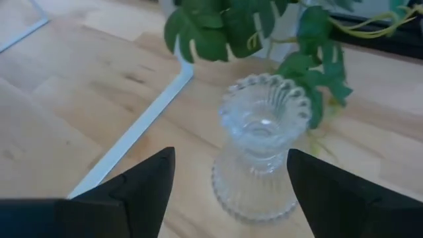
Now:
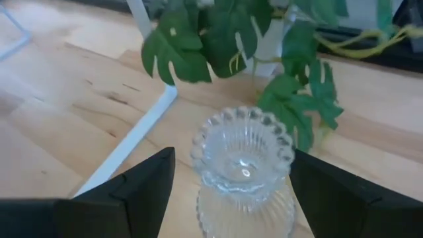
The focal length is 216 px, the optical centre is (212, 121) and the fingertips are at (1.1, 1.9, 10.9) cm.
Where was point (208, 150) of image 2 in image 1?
[234, 111]
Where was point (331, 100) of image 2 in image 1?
[341, 80]
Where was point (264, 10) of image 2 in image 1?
out of view
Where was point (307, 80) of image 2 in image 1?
[319, 61]
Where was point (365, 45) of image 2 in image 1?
[376, 29]
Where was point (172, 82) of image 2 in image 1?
[191, 60]
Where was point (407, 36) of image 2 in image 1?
[418, 15]
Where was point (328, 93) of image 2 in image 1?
[339, 74]
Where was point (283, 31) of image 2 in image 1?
[299, 14]
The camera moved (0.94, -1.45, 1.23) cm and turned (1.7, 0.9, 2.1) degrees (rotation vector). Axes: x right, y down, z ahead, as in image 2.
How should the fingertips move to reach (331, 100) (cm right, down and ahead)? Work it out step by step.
In image 1: (341, 80)
Lens distortion: small
Without the rotation = (341, 80) rotated by (-1.7, -0.9, -2.1) degrees = (334, 82)
Shift in y = 82 - 100 = -18 px
Pixels from centre = 82 - 121 = -39 px
Depth = (focal length · move down - pixels from centre · move ahead) / shift = (216 · (-1.45) - (-39) · 1.23) / (-18) = (-313.2 - (-47.97)) / (-18) = -265.23 / (-18) = 14.7 cm
Right of the camera = (x - centre x) · depth / focal length = (331 - 212) · 14.7 / 216 = 8.1 cm
Down from the camera = (y - centre y) · depth / focal length = (100 - 121) · 14.7 / 216 = -1.4 cm
Offset = (right, down, depth) - fingertips = (8.1, -1.4, 14.7) - (1.1, 1.9, 10.9) = (7.0, -3.3, 3.8) cm
Between the fingers? no
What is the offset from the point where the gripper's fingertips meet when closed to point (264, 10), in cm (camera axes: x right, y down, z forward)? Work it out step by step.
In image 1: out of view, so can't triangulate
Depth ≈ 14.6 cm
Right of the camera = (x - centre x) · depth / focal length = (264 - 212) · 14.6 / 216 = 3.5 cm
Down from the camera = (y - centre y) · depth / focal length = (10 - 121) · 14.6 / 216 = -7.5 cm
Offset = (right, down, depth) - fingertips = (3.5, -7.5, 14.6) - (1.1, 1.9, 10.9) = (2.4, -9.4, 3.7) cm
Between the fingers? no
